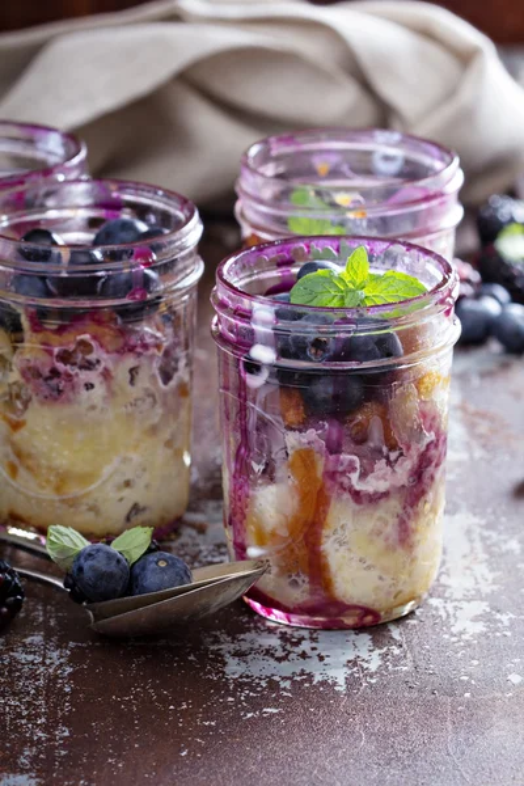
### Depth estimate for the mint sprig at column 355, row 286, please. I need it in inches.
21.4

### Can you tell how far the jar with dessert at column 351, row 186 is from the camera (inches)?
26.2

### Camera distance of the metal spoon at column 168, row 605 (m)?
0.538

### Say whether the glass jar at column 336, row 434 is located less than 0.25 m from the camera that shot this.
nope

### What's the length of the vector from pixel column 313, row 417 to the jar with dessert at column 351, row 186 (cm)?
15.8

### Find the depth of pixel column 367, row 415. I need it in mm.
531

